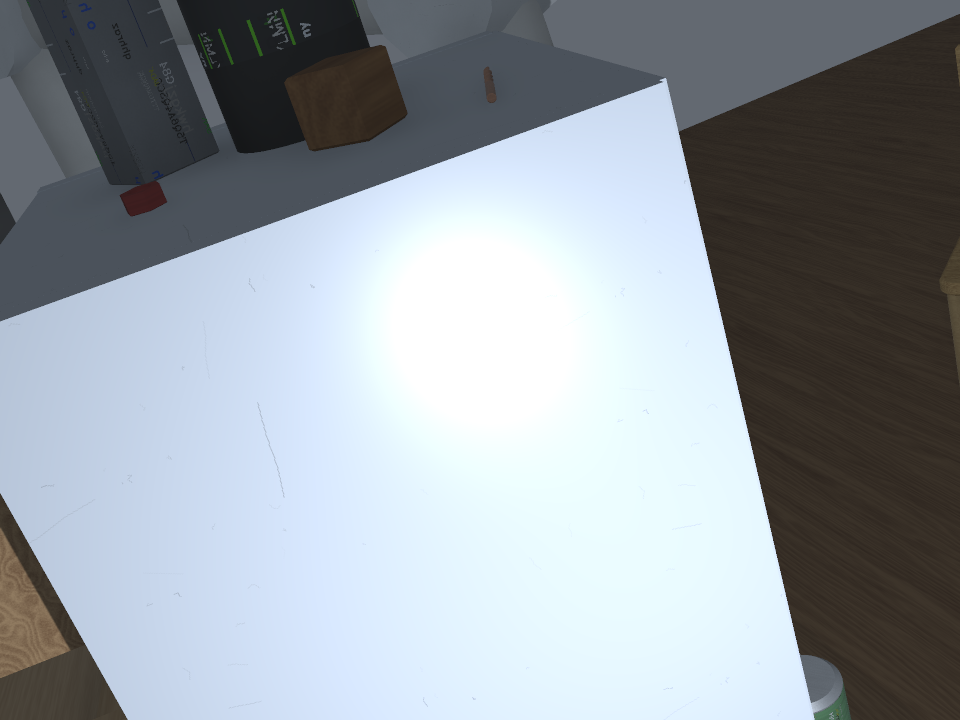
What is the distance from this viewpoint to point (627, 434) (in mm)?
426

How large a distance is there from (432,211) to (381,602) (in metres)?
0.155

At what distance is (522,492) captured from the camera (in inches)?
16.72

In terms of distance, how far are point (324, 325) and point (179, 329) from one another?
49 mm

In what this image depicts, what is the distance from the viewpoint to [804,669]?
70.5 cm

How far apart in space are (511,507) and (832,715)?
0.367 meters

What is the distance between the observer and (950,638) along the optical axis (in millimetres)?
2042

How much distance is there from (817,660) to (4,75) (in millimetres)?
757

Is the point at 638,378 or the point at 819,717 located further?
the point at 819,717

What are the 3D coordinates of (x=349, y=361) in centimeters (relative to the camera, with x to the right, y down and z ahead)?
(-4.6, 0.1, 39.1)

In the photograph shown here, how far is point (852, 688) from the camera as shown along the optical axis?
6.579ft

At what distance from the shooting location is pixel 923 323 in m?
3.129

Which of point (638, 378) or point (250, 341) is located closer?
point (250, 341)

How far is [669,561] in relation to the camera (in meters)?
0.451

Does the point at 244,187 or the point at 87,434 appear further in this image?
the point at 244,187

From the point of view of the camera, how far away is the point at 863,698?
1.977 m

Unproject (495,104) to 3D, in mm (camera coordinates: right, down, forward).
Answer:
(6, -101, 436)
